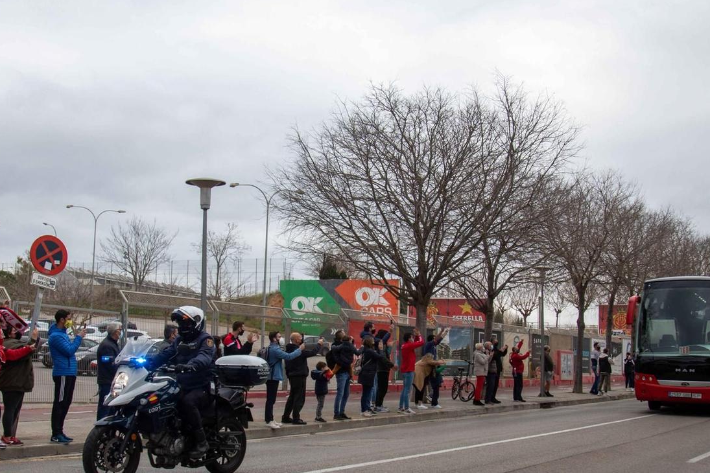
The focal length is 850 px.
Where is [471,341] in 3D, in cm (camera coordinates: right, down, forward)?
(463, 421, 3389)

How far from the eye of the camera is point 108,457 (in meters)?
7.98

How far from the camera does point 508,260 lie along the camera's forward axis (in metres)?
30.7

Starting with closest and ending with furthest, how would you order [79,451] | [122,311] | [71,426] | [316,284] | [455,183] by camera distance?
[79,451], [71,426], [122,311], [455,183], [316,284]

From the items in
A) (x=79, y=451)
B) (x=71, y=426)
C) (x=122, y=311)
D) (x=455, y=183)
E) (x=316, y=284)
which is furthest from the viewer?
(x=316, y=284)

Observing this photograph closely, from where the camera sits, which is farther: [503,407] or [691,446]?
[503,407]

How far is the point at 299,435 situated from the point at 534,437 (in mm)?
4230

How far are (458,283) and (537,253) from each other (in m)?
3.02

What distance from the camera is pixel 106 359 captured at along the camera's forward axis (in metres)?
12.6

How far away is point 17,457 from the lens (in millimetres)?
10672

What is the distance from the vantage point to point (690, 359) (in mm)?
22433

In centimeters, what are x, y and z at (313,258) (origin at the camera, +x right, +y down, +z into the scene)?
(-151, 79, 3039)

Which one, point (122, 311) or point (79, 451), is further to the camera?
point (122, 311)

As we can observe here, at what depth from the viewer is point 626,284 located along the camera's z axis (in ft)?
145

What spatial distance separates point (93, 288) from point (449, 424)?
11017 mm

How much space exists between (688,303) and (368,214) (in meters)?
10.3

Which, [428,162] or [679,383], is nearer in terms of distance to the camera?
[679,383]

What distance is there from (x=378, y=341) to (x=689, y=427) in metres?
6.99

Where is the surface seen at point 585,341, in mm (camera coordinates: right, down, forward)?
(13493, 6225, 50409)

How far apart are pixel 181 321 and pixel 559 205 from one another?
77.2 feet

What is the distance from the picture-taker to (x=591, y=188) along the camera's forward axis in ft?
132

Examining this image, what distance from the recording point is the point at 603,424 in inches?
755

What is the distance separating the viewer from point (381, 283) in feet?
98.9
